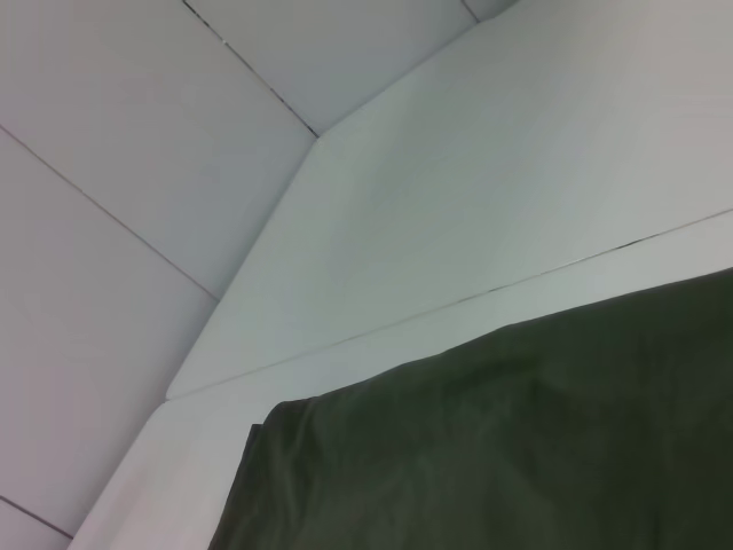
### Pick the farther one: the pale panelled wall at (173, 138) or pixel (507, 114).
the pale panelled wall at (173, 138)

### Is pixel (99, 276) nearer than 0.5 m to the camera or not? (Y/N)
N

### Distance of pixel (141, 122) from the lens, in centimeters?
about 105.8 cm

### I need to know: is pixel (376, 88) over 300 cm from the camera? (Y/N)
N

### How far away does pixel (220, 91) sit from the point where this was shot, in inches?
about 45.7 in

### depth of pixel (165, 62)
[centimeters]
about 110.1 cm

